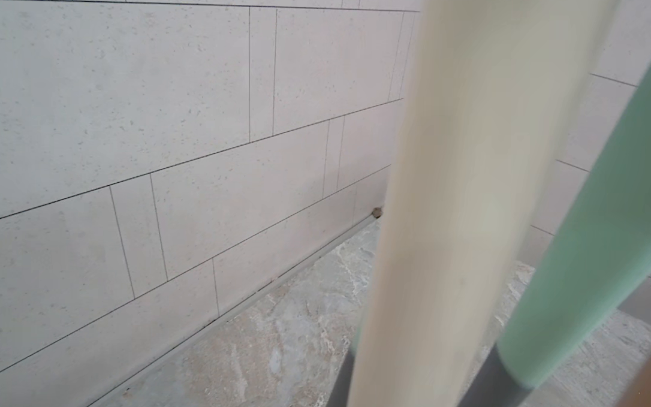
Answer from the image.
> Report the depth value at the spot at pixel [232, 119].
45.1 cm.
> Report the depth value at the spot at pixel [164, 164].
40.8 cm.
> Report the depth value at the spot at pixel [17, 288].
34.5 cm.
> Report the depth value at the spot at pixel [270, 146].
50.5 cm.
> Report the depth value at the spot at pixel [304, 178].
57.6 cm.
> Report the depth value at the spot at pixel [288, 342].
48.0 cm.
